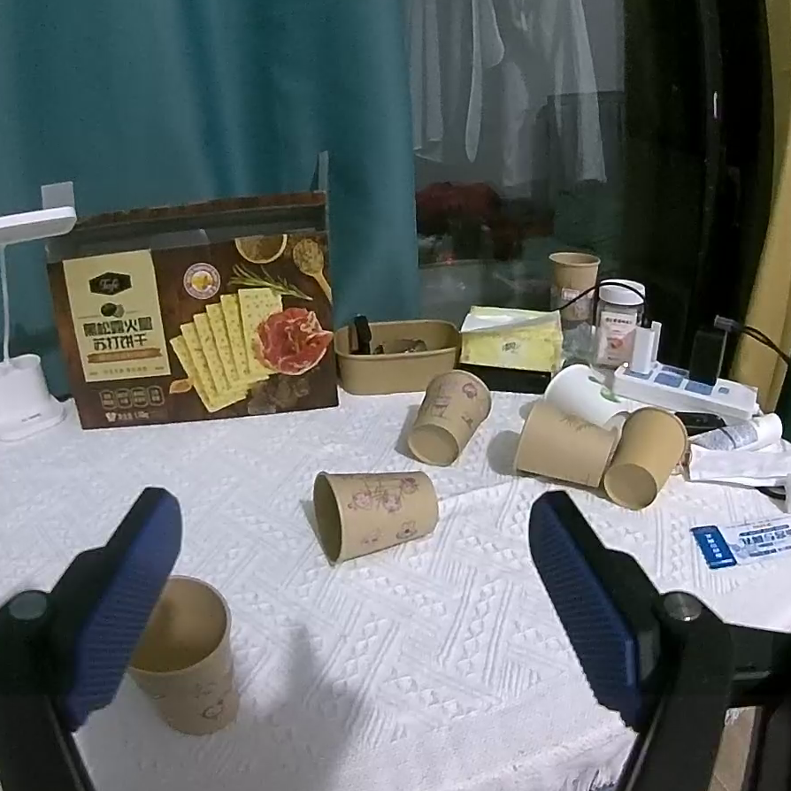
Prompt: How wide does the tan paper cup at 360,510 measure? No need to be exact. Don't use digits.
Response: Six centimetres

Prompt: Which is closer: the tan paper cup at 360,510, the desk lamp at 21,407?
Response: The tan paper cup

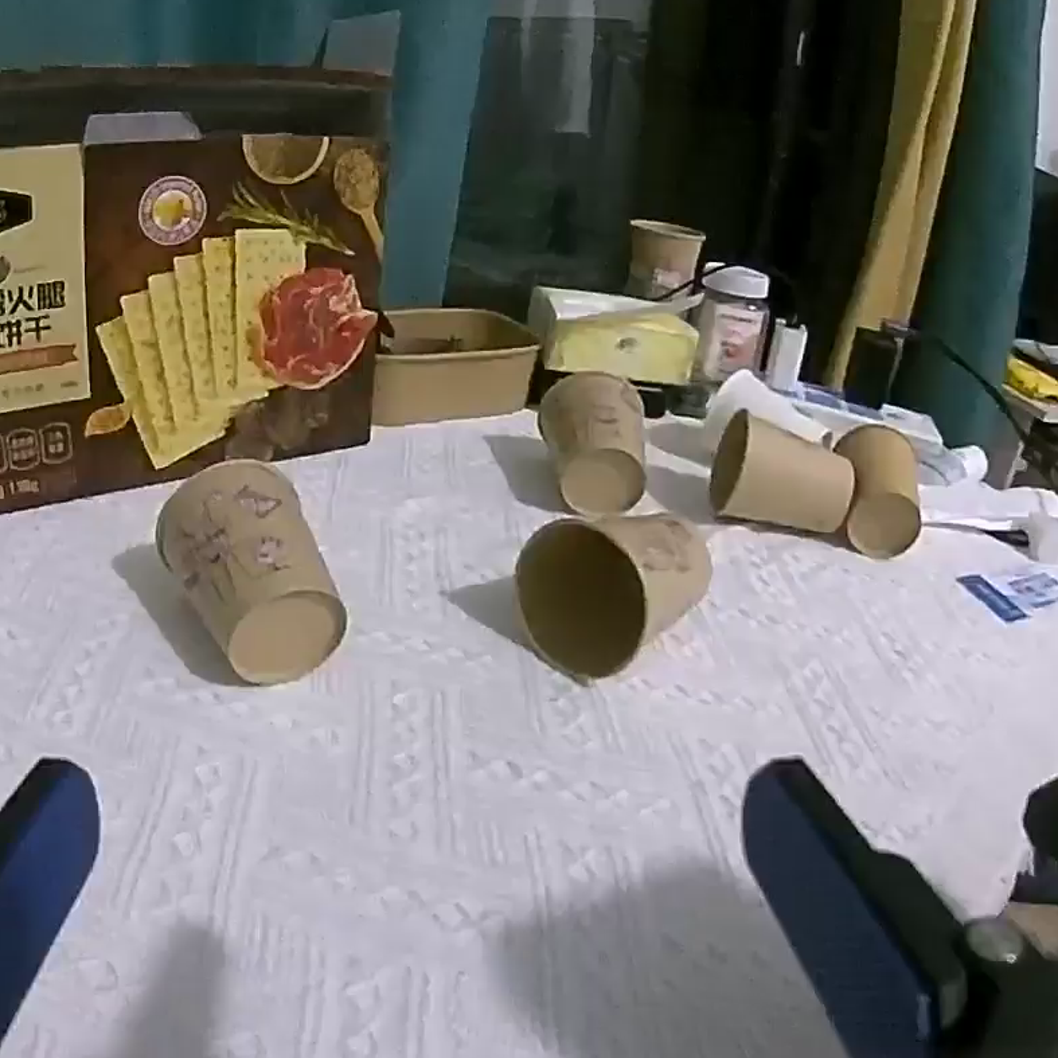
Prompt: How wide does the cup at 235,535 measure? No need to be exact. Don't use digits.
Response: Six centimetres

